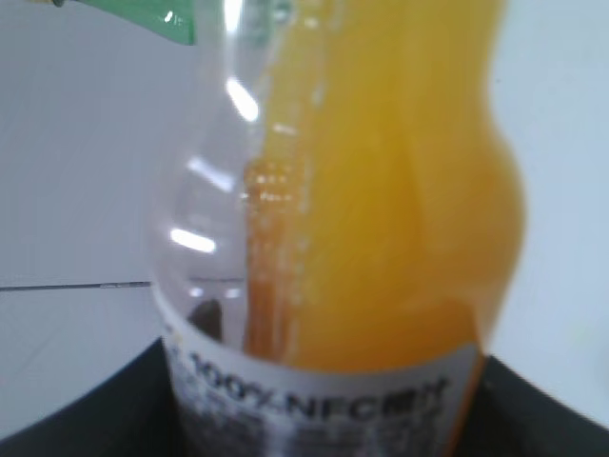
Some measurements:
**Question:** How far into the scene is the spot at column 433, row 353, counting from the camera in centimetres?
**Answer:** 10.1

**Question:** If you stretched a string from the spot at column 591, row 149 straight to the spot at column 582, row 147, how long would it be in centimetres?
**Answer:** 0.4

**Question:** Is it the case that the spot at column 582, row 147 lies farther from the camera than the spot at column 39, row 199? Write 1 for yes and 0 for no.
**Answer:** 0

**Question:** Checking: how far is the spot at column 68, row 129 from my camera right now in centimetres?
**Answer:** 38.6

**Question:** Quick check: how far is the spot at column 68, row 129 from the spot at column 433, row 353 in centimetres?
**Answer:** 37.6

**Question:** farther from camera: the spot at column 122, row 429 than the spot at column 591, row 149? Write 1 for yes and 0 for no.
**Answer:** 0

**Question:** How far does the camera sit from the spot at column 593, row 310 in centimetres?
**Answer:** 18.5

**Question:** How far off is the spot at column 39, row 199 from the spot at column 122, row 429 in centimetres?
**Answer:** 37.9

